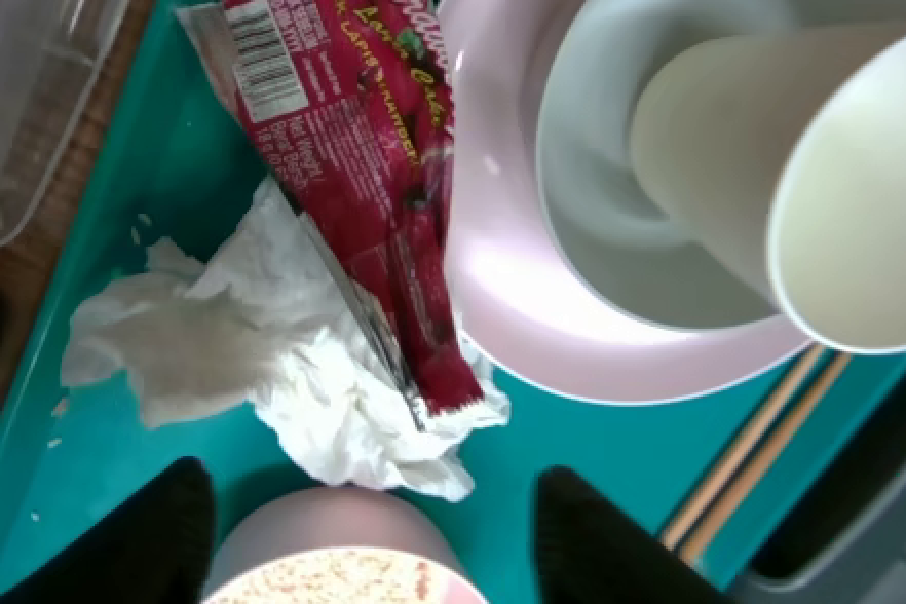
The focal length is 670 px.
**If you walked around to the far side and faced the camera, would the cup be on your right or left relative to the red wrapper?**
left

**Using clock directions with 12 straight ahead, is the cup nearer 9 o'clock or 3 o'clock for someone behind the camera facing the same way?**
3 o'clock

